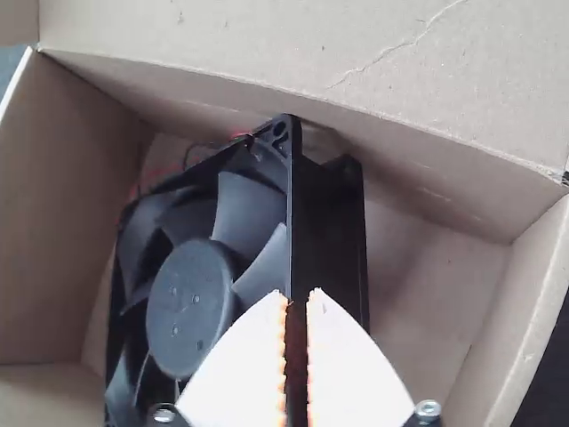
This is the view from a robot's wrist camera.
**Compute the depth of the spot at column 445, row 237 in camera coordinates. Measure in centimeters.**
18.6 centimeters.

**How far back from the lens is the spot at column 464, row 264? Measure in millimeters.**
181 millimeters.

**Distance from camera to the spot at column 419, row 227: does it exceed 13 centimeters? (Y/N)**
Y.

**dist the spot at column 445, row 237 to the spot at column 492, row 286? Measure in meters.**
0.027 meters.

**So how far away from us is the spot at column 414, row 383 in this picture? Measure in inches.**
7.1 inches.

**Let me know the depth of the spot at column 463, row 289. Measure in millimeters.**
180 millimeters.

